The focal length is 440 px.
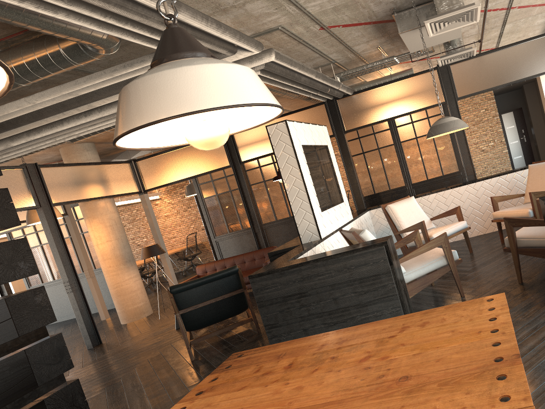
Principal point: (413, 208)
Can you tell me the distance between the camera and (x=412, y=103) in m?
7.35

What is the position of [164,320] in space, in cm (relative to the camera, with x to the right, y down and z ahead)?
(-387, 175, 691)

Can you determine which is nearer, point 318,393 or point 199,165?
point 318,393

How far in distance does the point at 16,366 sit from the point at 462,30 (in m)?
6.47

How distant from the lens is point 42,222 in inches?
244

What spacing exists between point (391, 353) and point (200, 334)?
494cm

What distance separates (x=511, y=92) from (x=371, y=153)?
7326 millimetres

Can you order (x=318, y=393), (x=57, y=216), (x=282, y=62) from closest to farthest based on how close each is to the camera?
(x=318, y=393)
(x=282, y=62)
(x=57, y=216)

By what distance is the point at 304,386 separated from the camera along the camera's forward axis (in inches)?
52.9

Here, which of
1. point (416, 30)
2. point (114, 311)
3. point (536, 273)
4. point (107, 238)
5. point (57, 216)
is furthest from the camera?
point (114, 311)

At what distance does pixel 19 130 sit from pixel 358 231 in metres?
3.64

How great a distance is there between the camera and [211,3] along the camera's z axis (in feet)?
12.4

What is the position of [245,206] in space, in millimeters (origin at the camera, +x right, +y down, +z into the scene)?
(-3007, -47, 7933)

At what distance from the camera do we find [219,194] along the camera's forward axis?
9.10 metres

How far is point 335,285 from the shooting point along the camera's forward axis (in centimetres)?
348

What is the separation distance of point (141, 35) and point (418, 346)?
3196mm

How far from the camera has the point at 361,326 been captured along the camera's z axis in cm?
174

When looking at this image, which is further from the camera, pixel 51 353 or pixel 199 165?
pixel 199 165

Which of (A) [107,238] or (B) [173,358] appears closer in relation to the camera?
(B) [173,358]

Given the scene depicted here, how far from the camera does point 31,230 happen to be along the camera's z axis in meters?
9.75

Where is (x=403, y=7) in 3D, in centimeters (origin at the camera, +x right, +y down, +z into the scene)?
(-12, -234, 515)

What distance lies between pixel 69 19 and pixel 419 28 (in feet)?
10.5

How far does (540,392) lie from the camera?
2354mm
